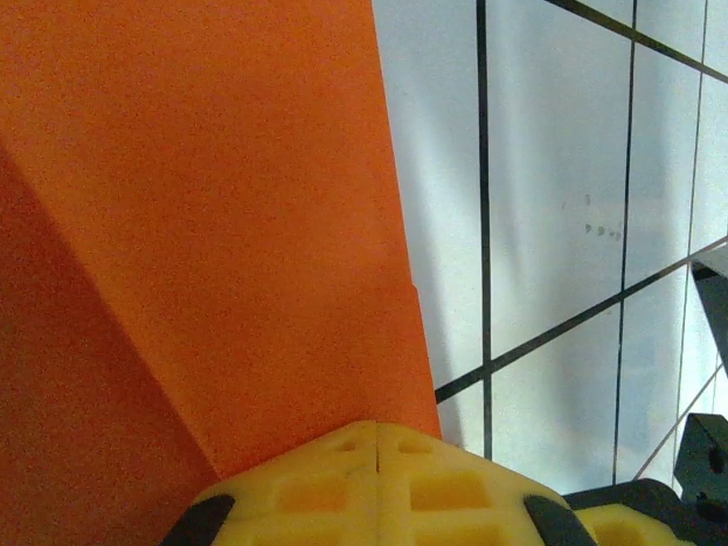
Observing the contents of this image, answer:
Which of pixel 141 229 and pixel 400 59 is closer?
pixel 141 229

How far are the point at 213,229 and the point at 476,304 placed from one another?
0.240ft

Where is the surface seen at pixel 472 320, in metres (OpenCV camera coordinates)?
(0.028, 0.012, 0.118)

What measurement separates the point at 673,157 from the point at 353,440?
22.1 cm

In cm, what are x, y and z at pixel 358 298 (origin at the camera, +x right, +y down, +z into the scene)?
(-0.1, 0.5, 8.8)

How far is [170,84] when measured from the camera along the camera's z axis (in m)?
0.062

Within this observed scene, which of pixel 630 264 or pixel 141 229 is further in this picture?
pixel 630 264

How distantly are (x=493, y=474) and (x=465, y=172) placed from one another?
68 millimetres

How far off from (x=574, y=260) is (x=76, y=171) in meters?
0.146

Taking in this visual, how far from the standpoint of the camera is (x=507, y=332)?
0.130 meters

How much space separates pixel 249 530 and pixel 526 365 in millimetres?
104

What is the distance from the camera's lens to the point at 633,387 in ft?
0.696

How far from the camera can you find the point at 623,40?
0.166 metres

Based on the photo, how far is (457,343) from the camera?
11.4cm

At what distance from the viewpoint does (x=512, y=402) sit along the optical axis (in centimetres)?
13.6

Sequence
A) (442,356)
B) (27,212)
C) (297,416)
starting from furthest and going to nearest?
(442,356)
(297,416)
(27,212)

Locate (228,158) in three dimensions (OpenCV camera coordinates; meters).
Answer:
(-0.020, -0.017, 0.069)

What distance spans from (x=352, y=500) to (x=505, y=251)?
0.083m

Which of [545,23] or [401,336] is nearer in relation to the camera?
[401,336]

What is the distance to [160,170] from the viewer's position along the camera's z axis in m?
0.062

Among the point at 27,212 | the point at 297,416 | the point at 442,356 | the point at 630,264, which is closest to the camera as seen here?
the point at 27,212

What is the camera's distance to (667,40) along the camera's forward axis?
0.198 metres

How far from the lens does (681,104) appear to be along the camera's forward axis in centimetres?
22.0
